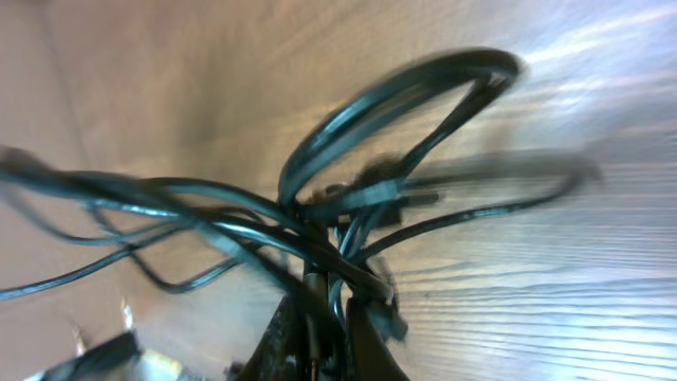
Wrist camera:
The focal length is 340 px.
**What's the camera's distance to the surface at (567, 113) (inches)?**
9.1 in

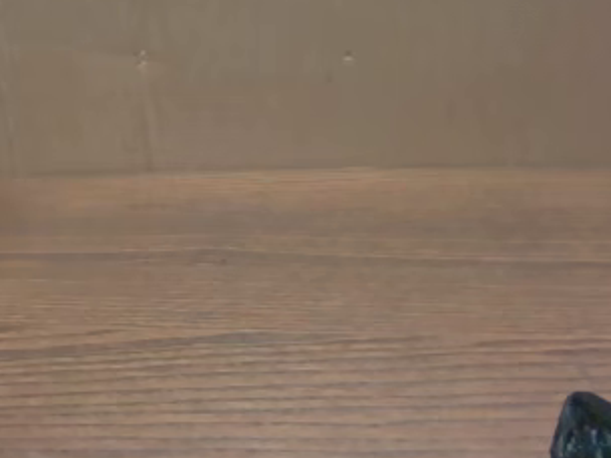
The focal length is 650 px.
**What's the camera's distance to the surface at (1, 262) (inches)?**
19.6 in

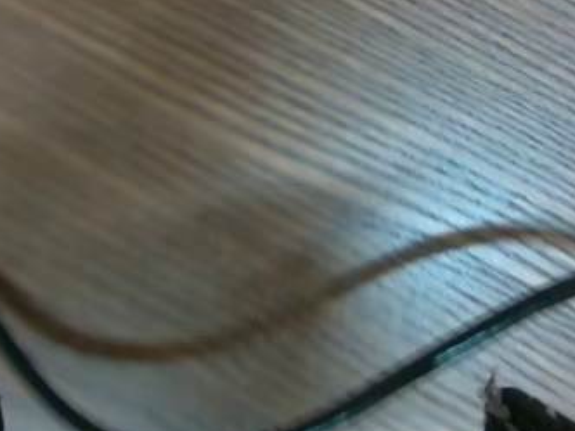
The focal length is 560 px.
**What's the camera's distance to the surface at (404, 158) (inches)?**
6.0 in

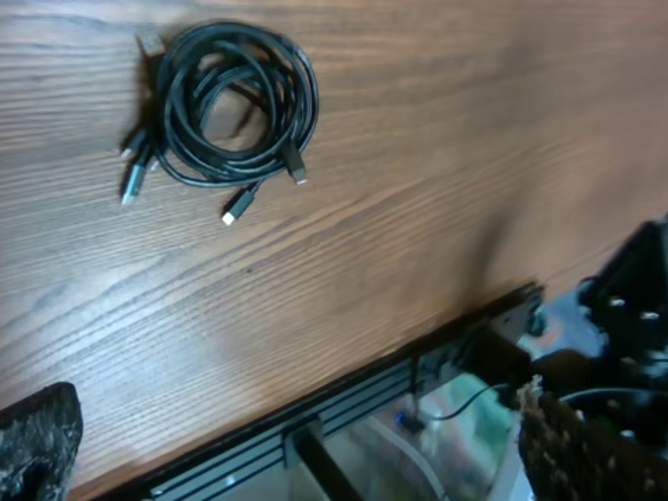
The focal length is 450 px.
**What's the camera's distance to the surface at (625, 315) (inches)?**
13.7 in

